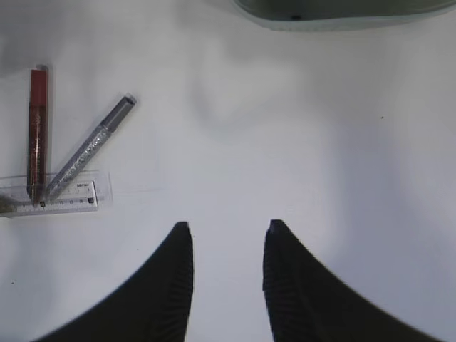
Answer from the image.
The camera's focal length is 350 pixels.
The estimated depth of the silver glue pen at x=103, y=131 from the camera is 314 millimeters.
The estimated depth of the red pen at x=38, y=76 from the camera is 320 millimeters.
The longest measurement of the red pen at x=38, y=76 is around 126 millimeters.
